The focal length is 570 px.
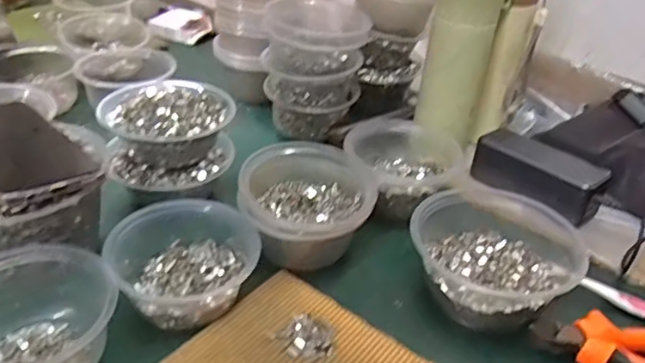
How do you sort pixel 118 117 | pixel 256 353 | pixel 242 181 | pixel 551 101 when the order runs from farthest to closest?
pixel 551 101
pixel 118 117
pixel 242 181
pixel 256 353

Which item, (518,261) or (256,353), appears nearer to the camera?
(256,353)

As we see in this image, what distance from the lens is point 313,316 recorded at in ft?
1.44

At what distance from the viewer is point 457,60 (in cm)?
58.6

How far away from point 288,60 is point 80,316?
1.090 ft

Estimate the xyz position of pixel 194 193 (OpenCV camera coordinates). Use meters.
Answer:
(-0.121, 0.011, 0.538)

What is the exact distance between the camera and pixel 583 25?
0.69m

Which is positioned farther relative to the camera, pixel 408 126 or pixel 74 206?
pixel 408 126

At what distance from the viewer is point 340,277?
1.670 ft

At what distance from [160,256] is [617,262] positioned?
0.41 meters

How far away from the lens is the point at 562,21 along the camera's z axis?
2.322 feet

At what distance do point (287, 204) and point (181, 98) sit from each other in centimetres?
14.3

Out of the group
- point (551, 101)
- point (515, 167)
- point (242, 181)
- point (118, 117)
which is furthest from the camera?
point (551, 101)

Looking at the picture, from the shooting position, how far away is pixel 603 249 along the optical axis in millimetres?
533

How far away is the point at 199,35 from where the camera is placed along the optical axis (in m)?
0.90

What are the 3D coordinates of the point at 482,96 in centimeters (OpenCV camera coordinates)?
(17.7, -9.4, 62.8)

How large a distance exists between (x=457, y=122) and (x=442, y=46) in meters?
0.09

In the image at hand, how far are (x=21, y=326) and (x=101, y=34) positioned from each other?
1.825 ft

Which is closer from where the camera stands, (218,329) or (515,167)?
(218,329)

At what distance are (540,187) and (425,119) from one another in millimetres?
138

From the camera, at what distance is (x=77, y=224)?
0.46 m

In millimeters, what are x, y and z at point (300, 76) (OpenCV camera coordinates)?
(-23, -112, 605)

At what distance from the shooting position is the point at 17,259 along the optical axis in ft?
1.39
